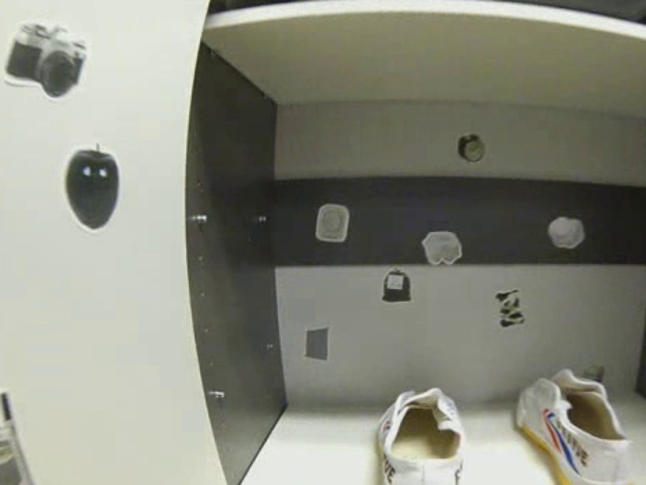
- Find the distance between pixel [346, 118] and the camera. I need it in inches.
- 21.6 inches
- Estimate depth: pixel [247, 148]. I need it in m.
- 0.459 meters
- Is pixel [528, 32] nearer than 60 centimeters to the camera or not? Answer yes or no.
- yes
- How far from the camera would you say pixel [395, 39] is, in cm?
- 35.1 centimeters
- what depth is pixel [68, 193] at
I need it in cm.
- 17.2 centimeters
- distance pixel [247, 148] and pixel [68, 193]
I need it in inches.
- 11.9 inches
